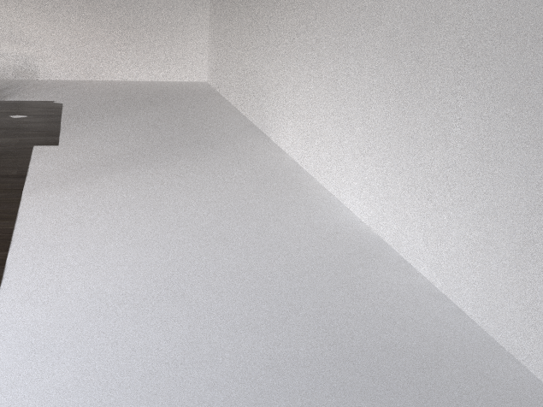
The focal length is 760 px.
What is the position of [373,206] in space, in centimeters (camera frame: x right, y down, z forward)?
(58, 1, 445)

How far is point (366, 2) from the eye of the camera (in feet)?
14.6

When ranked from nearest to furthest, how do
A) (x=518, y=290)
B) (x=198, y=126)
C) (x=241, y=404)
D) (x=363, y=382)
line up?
1. (x=241, y=404)
2. (x=363, y=382)
3. (x=518, y=290)
4. (x=198, y=126)

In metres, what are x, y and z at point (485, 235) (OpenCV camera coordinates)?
(0.89, 0.13, 3.28)

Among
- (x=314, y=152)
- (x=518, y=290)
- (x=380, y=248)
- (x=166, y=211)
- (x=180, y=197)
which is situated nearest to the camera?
(x=518, y=290)

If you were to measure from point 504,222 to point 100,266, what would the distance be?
1862 millimetres

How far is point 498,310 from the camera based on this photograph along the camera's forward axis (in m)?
3.21

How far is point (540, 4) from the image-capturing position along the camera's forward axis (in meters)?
2.82

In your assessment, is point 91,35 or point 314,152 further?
point 91,35

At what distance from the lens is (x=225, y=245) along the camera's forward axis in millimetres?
4076

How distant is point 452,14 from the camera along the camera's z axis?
136 inches

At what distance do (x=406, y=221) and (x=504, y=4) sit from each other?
1343mm

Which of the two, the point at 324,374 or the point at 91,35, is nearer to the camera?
the point at 324,374

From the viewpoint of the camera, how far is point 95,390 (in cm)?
266

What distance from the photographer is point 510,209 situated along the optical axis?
3.09 meters

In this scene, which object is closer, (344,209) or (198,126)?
(344,209)

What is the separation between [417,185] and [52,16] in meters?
6.60

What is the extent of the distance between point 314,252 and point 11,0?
6.49 meters

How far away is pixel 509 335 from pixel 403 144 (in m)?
1.23

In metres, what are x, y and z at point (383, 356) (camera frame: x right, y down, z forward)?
(0.43, 0.59, 3.04)

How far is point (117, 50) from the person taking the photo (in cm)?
938

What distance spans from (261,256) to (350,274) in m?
0.47

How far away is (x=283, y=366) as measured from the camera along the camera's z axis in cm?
291
